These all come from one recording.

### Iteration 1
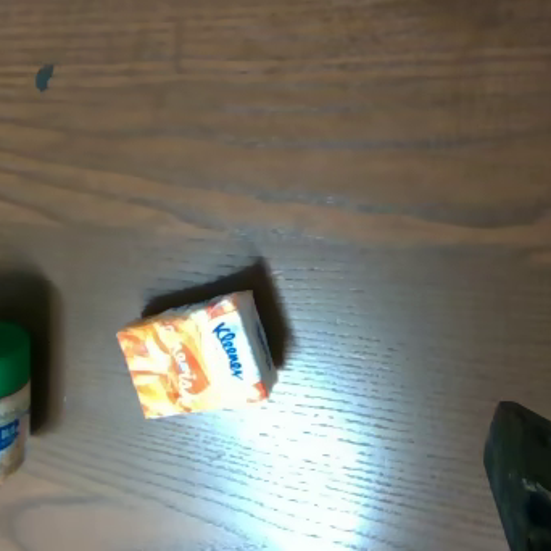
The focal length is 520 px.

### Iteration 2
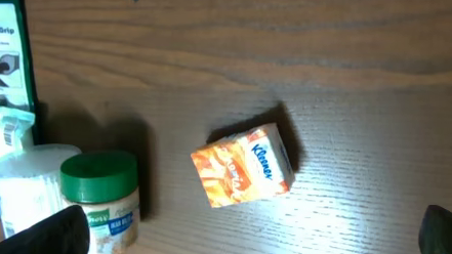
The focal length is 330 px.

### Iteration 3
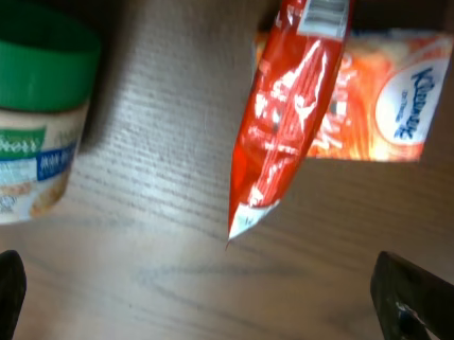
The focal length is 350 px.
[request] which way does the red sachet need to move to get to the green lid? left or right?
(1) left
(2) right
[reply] (1) left
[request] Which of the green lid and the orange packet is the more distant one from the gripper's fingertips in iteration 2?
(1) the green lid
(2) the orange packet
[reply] (1) the green lid
